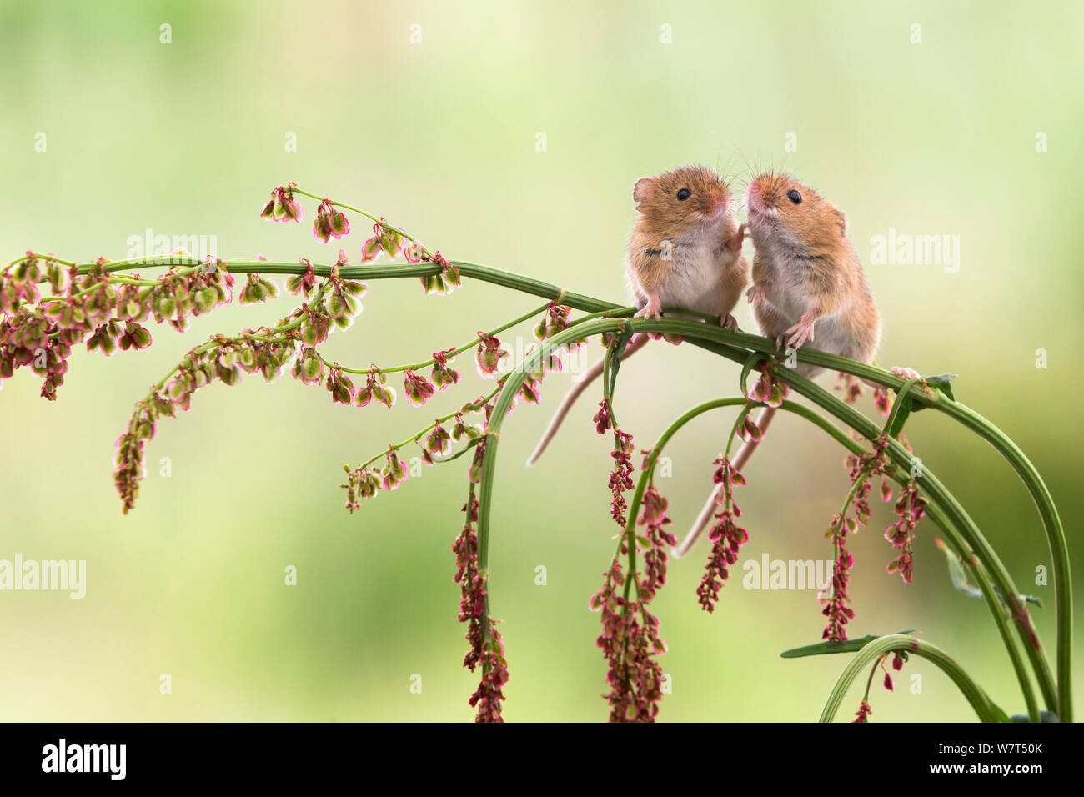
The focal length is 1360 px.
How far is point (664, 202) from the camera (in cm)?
35.6
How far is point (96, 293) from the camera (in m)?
0.24
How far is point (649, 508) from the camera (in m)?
0.27
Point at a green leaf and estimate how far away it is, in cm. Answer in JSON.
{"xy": [835, 646], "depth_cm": 27.7}
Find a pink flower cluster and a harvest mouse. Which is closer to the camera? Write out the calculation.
Pink flower cluster: pixel (634, 619), depth ≈ 25.4 cm
Harvest mouse: pixel (802, 291), depth ≈ 33.9 cm
Compare the depths: 25.4 < 33.9
Closer: pink flower cluster
